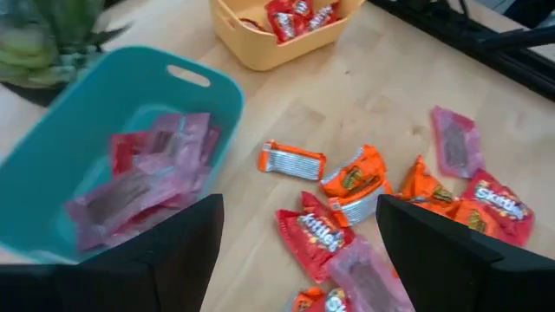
If the red pack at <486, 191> were stacked directly on top of the orange candy wrapper at <286, 159>, which way would the red pack have to shift sideways in the image: right or left?
Options: left | right
Answer: left
A crop window starts centred on the image; to bring it closer to the red packet at <127, 143>, should it slide left or right?
Options: right | left
Answer: left
Suppose the image is mirrored top-to-bottom; is the red pack then positioned lower in it than the red packet at <127, 143>?
Options: no | yes
Answer: no
Which side of the frame, right or left, is free of the red pack?
Options: left | right
Answer: left
If this photo were printed on clear film and viewed from the front, would the red packet at <127, 143> be on the left or right of the pink wrapper at <457, 138>?
Options: right | left
Answer: left
